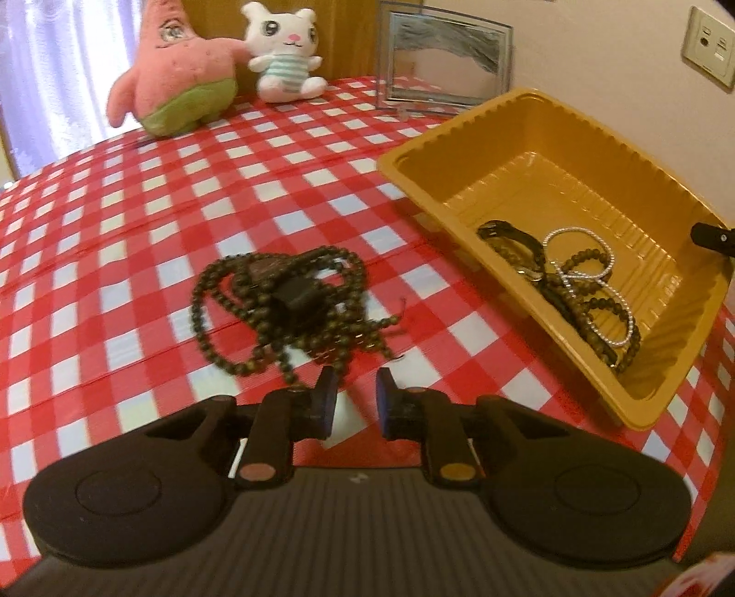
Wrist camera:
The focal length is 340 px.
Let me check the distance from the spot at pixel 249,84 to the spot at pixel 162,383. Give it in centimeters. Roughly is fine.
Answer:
The 3D distance between the spot at pixel 249,84 and the spot at pixel 162,383 comes to 51 cm.
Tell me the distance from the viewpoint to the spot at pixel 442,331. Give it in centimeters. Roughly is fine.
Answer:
The camera sees the spot at pixel 442,331 at a depth of 23 cm.
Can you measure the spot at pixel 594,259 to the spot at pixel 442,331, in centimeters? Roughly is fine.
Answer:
The spot at pixel 594,259 and the spot at pixel 442,331 are 16 cm apart.
